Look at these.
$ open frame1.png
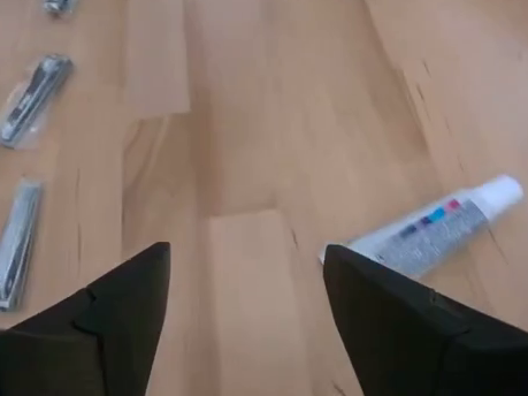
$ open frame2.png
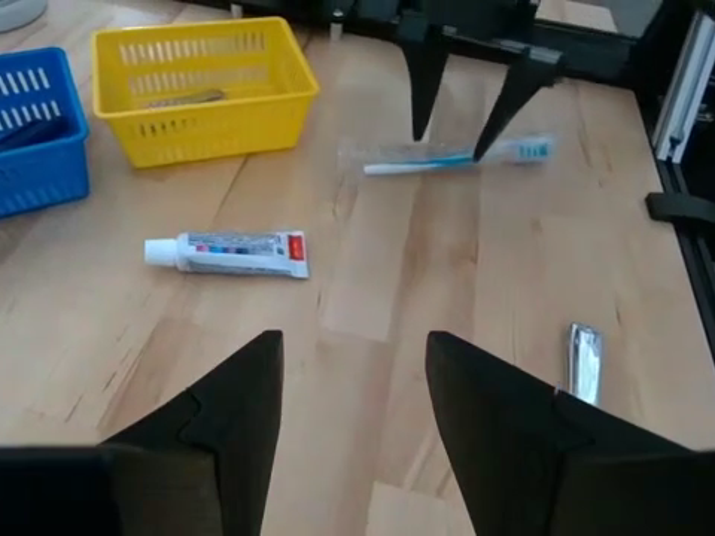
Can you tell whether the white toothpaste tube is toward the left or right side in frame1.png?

Right

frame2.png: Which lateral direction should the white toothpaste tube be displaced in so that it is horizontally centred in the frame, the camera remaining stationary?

Right

